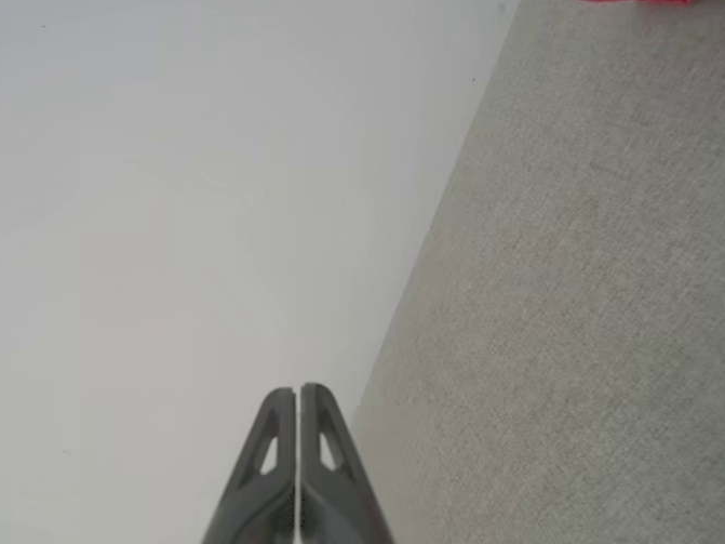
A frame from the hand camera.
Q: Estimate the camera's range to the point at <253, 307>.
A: It's roughly 581mm from the lens.
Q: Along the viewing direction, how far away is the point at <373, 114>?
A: It's 563mm away.
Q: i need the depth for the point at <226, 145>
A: Looks like 523mm.
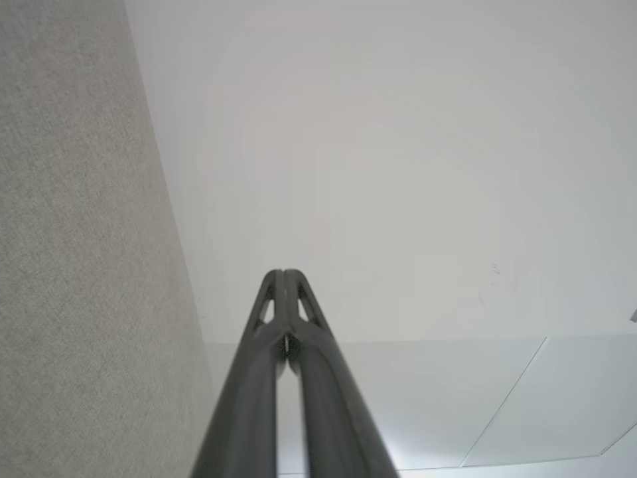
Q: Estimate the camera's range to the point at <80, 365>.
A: It's roughly 204mm from the lens.
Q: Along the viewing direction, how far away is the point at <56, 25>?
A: It's 182mm away.
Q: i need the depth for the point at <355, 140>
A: Looks like 545mm.
